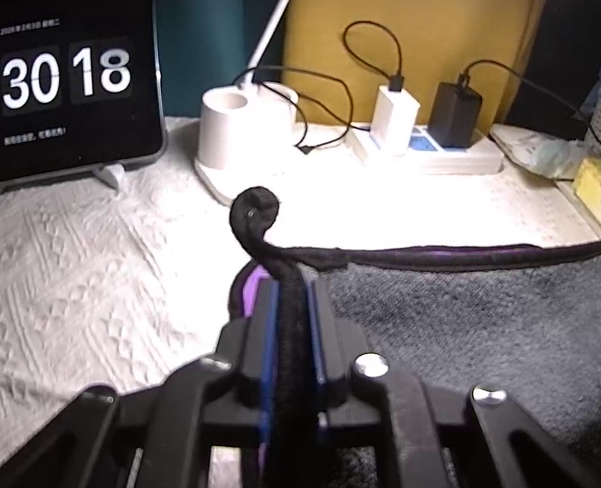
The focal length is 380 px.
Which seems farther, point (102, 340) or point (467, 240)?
point (467, 240)

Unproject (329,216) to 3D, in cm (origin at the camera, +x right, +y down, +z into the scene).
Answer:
(2.5, -2.3, 32.5)

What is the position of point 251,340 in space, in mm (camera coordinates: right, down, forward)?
(-12, 24, 90)

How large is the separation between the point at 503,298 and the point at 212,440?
11.9cm

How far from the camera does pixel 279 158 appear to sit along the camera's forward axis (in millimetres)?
359

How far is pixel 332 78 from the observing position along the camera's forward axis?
1.269 feet

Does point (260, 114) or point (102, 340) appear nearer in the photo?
point (102, 340)

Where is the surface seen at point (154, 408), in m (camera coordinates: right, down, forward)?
(-0.028, 0.033, 0.067)

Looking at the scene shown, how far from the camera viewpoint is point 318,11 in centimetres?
33.6

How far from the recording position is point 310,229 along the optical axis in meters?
0.310

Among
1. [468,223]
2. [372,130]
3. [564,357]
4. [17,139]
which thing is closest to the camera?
[564,357]

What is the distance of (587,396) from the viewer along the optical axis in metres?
0.112

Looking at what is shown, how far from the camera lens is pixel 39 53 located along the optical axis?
0.829 ft

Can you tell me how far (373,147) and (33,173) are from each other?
1.105ft

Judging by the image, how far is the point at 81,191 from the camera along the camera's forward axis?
0.978ft

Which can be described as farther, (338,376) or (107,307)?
(107,307)

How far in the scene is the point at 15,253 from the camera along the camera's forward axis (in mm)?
234

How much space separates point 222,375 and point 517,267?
0.128 metres

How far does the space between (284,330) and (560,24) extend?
58.9 cm

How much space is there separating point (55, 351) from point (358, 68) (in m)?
0.391

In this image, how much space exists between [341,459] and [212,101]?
303 mm

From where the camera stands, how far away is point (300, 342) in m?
0.109

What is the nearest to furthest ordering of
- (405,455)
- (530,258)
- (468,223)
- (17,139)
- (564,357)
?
(405,455) → (564,357) → (530,258) → (17,139) → (468,223)
